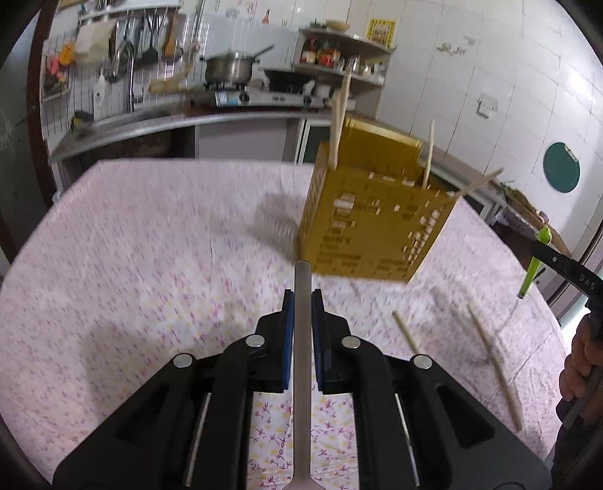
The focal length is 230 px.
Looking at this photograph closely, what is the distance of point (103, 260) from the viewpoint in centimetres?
20.0

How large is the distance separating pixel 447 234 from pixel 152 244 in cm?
50.6

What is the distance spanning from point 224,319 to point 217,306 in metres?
0.016

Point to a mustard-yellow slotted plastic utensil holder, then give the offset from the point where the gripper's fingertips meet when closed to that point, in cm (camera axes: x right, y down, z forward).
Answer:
[372,225], offset (7.2, -5.0, 9.6)

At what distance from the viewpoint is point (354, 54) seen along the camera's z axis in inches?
55.51

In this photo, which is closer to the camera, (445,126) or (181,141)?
(181,141)

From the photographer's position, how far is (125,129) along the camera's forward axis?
0.568m

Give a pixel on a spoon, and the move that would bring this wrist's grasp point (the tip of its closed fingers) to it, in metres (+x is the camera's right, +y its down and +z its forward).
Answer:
[302, 339], offset (0.001, 0.012, -0.027)

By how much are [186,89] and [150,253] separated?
1313mm

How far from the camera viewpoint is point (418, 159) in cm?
26.2

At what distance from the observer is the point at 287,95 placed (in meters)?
1.050

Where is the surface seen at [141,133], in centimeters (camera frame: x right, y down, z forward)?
(-56.0, -37.5, 61.1)

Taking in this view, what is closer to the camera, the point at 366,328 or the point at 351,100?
the point at 366,328

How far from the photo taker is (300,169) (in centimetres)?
47.8

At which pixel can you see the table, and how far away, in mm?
(150, 234), 250 mm

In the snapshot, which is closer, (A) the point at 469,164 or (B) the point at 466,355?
(B) the point at 466,355

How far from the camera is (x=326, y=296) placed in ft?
0.792

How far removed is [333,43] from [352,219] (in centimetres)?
187.0

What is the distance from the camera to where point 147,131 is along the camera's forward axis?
62.4 centimetres

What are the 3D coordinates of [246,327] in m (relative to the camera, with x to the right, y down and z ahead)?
(-0.049, 0.078, 0.196)
